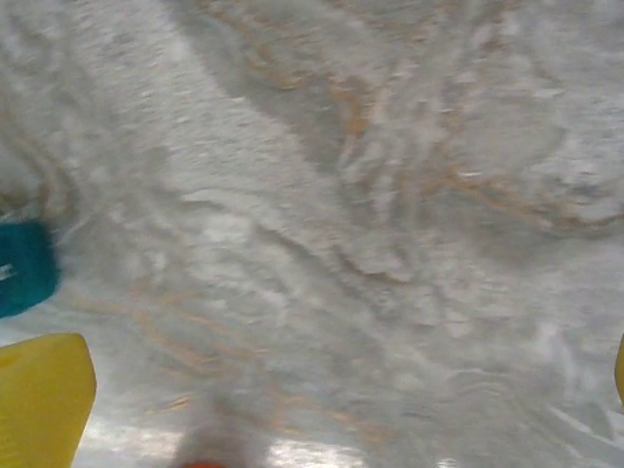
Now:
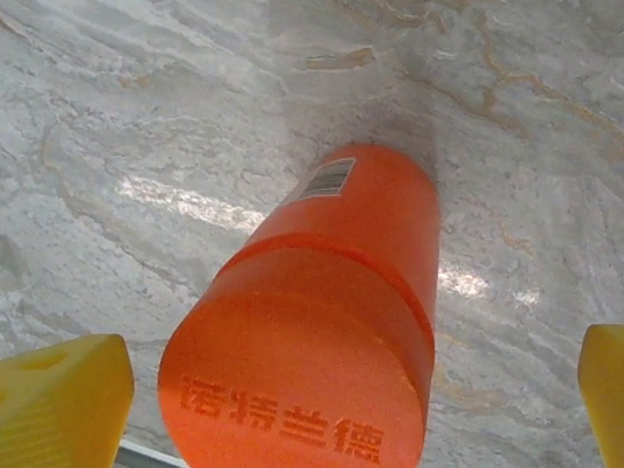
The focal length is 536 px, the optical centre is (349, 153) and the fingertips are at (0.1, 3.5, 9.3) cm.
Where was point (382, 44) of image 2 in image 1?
[197, 390]
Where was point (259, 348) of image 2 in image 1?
out of view
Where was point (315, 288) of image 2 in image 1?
out of view
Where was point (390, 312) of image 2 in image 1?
out of view
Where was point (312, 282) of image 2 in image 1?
out of view
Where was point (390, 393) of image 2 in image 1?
out of view
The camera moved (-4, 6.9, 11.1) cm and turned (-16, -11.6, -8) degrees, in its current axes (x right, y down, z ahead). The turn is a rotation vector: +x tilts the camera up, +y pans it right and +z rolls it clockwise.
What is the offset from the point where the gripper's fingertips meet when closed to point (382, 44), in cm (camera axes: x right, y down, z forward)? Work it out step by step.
In image 1: (197, 390)
Lens distortion: small
Without the rotation = (197, 390) rotated by (16, 11.6, 8) degrees = (298, 208)
Parallax in y = 208 − 44 = 164 px
Pixels from centre = 208 − 153 = 55 px
Depth = (focal length × move down − pixels from centre × move ahead) / parallax = (536 × 6.9 − 55 × 11.1) / 164 = (3698.4 − 610.5) / 164 = 3087.9 / 164 = 18.8 cm
Right of the camera = (x − centre x) × depth / focal length = (382 − 349) × 18.8 / 536 = 1.2 cm
Down from the camera = (y − centre y) × depth / focal length = (44 − 153) × 18.8 / 536 = -3.8 cm
From the fingertips = (right, down, depth) − fingertips = (1.2, -3.8, 18.8) − (0.1, 3.5, 9.3) = (1.1, -7.3, 9.5) cm
Between the fingers? no
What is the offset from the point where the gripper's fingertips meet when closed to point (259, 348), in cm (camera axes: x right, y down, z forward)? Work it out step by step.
In image 1: out of view, so can't triangulate
Estimated depth ≈ 9.3 cm
Right of the camera = (x − centre x) × depth / focal length = (259 − 349) × 9.3 / 536 = -1.6 cm
Down from the camera = (y − centre y) × depth / focal length = (348 − 153) × 9.3 / 536 = 3.4 cm
From the fingertips = (right, down, depth) − fingertips = (-1.6, 3.4, 9.3) − (0.1, 3.5, 9.3) = (-1.7, -0.1, 0.0) cm
Between the fingers? yes
